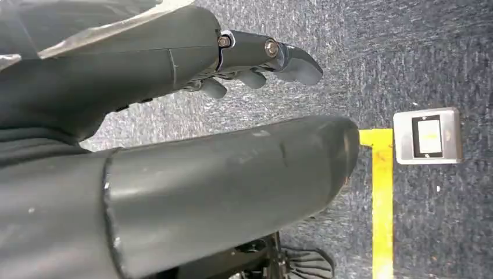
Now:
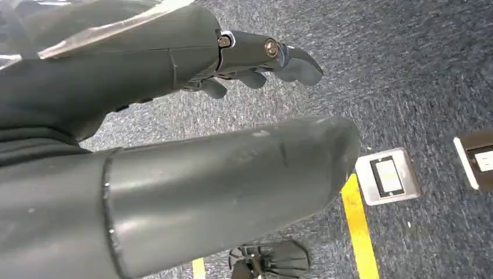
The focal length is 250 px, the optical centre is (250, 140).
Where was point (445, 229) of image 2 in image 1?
[477, 199]
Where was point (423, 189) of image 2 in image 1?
[466, 155]
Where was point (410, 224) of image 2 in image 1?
[439, 189]
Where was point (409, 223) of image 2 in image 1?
[439, 187]
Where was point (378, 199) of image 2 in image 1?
[411, 159]
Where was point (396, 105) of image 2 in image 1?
[462, 56]
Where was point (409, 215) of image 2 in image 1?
[441, 179]
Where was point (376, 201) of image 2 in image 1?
[408, 161]
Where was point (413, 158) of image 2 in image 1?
[464, 121]
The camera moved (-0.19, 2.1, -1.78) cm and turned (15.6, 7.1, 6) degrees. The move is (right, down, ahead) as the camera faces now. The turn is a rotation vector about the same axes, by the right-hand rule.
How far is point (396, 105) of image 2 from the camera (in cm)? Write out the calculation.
Same point in image 1: (462, 56)
Lens distortion: small
With the camera's turn undone = (462, 56) rotated by (-15.6, -7.1, -6) degrees = (399, 114)
Parallax in y = 114 − 105 = 9 px, too small to triangulate
Depth ≈ 60.7 cm
